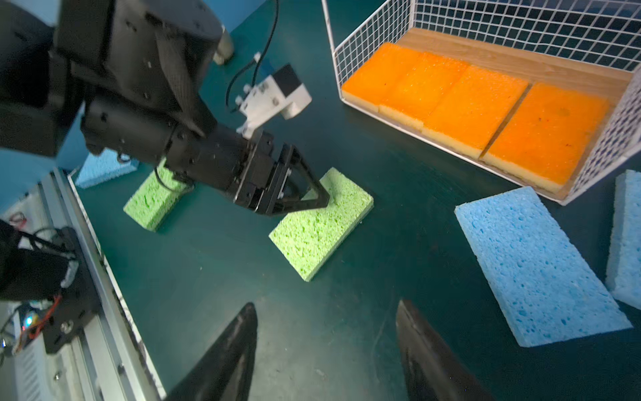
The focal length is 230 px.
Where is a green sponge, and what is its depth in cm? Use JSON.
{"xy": [310, 233], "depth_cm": 26.5}
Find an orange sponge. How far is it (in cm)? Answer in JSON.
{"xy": [537, 149], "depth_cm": 22.7}
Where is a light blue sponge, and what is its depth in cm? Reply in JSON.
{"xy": [101, 169], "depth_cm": 43.7}
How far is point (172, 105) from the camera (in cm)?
16.2
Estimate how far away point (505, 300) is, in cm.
19.5
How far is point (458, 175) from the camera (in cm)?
27.2
